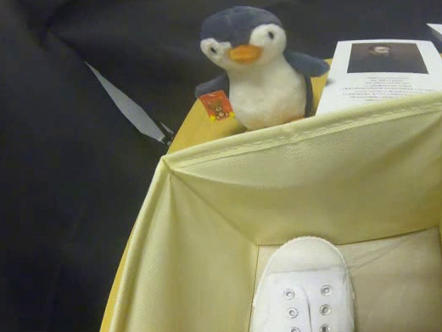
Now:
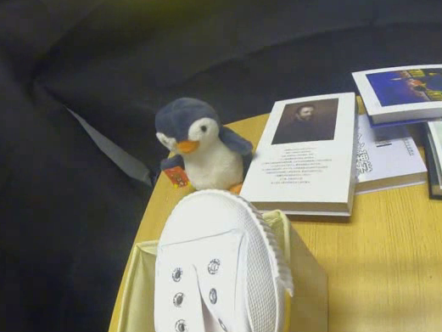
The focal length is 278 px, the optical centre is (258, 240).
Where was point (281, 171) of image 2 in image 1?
[370, 96]
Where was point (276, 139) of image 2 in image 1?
[351, 69]
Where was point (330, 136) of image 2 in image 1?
[423, 70]
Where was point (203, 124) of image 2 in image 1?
[270, 30]
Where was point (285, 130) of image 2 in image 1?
[360, 63]
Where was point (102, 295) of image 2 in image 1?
[102, 271]
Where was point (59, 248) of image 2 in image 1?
[55, 213]
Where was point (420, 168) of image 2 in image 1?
out of view
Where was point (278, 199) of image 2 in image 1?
hidden
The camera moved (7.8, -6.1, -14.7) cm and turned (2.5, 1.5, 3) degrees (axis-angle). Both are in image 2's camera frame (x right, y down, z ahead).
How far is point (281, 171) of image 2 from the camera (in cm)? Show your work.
In image 1: (370, 96)
Lens distortion: too large to triangulate
Depth by eye ≈ 41.5 cm
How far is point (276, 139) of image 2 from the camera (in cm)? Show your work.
In image 1: (351, 69)
Lens distortion: too large to triangulate
Depth by eye ≈ 46.3 cm
